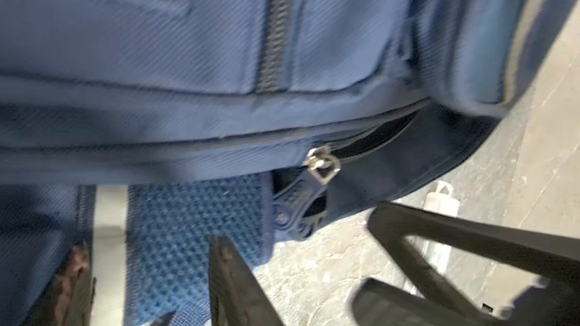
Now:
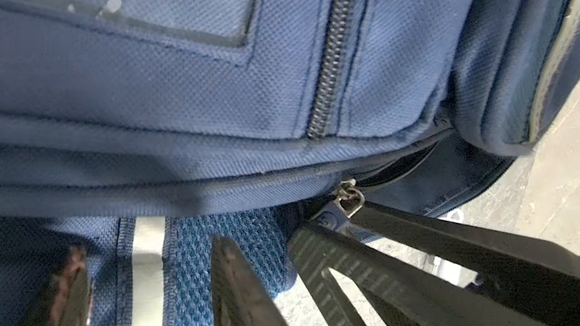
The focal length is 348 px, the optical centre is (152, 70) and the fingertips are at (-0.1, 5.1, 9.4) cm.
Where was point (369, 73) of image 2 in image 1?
[320, 25]
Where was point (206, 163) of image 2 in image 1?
[151, 123]
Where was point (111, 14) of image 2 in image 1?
out of view
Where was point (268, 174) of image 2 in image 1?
[227, 139]
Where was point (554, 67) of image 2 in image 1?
[528, 26]
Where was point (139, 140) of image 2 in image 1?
[65, 93]
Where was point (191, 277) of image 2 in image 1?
[157, 250]
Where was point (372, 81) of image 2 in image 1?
[324, 34]
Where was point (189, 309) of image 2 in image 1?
[156, 282]
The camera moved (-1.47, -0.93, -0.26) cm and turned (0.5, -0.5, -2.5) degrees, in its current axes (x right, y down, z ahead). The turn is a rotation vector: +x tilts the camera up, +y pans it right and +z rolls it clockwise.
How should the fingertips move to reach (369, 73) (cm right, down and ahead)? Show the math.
Match in image 1: (320, 25)
Lens distortion: small
With the camera's turn undone = (320, 25) rotated by (-0.5, 0.5, 2.5) degrees = (325, 35)
Parallax in x = 325 − 369 = -44 px
Pixels from centre = 325 − 152 = 173 px
Depth = (focal length × move right − pixels from centre × move ahead) ÷ parallax = (348 × (-1.47) − 173 × (-0.26)) ÷ (-44) = (-511.56 − (-44.98)) ÷ (-44) = -466.58 ÷ (-44) = 10.6 cm
Right of the camera = (x − centre x) × depth ÷ focal length = (369 − 152) × 10.6 ÷ 348 = 6.6 cm
Down from the camera = (y − centre y) × depth ÷ focal length = (73 − 70) × 10.6 ÷ 348 = 0.1 cm
From the fingertips = (right, down, depth) − fingertips = (6.6, 0.1, 10.6) − (-0.1, 5.1, 9.4) = (6.7, -5.0, 1.2) cm
Would closing now pinch that exact spot? no
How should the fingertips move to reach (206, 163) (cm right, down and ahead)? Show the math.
Match in image 1: (151, 123)
Lens distortion: small
With the camera's turn undone = (151, 123) rotated by (-0.5, 0.5, 2.5) degrees = (152, 126)
Parallax in x = 152 − 206 = -54 px
Pixels from centre = 152 − 152 = 0 px
Depth = (focal length × move right − pixels from centre × move ahead) ÷ parallax = (348 × (-1.47) − 0 × (-0.26)) ÷ (-54) = (-511.56 − 0) ÷ (-54) = -511.56 ÷ (-54) = 9.5 cm
Right of the camera = (x − centre x) × depth ÷ focal length = (206 − 152) × 9.5 ÷ 348 = 1.5 cm
Down from the camera = (y − centre y) × depth ÷ focal length = (163 − 70) × 9.5 ÷ 348 = 2.5 cm
From the fingertips = (right, down, depth) − fingertips = (1.5, 2.5, 9.5) − (-0.1, 5.1, 9.4) = (1.6, -2.6, 0.1) cm
Would closing now pinch that exact spot? no
